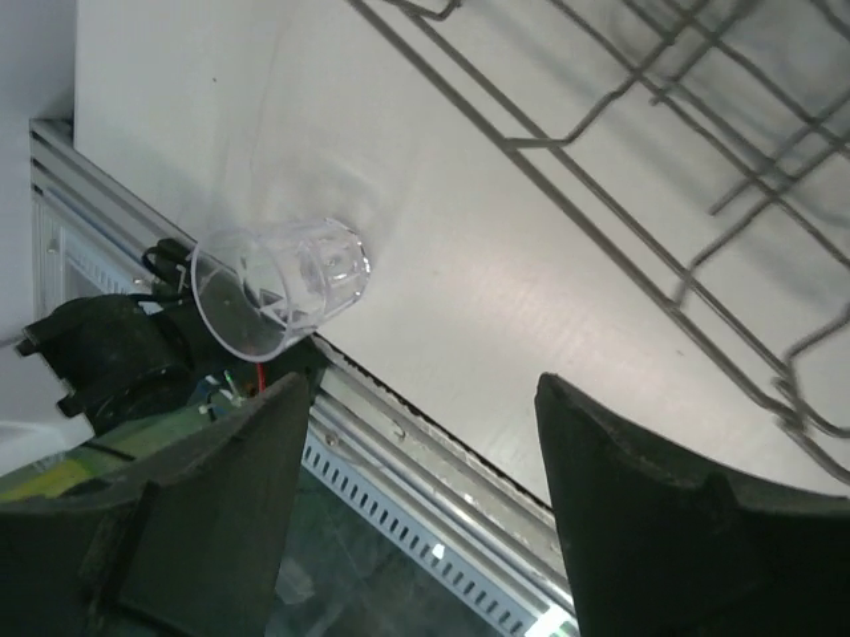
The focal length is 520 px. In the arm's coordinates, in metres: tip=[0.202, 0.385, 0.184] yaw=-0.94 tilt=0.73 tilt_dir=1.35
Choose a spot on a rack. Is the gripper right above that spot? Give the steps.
Rack: pixel (692, 32)
Going straight down, the gripper lands at: (579, 251)
Gap right in the image ≈ 0.041 m
Gap up in the image ≈ 0.107 m
Image right, in the arm's axes = (cos(yaw), sin(yaw)) = (cos(-0.94), sin(-0.94)) = (0.590, -0.808)
Image up, in the arm's axes = (-sin(yaw), cos(yaw)) = (0.808, 0.590)
Move = gap right × image right + gap up × image up = 0.041 × (0.590, -0.808) + 0.107 × (0.808, 0.590) = (0.111, 0.030) m
New position = tip + move = (0.202, 0.385) + (0.111, 0.030) = (0.313, 0.415) m
Length of the move = √(0.111² + 0.030²) = 0.115 m
Lined up (within 0.02 m)? 0.115 ≥ 0.02, so no
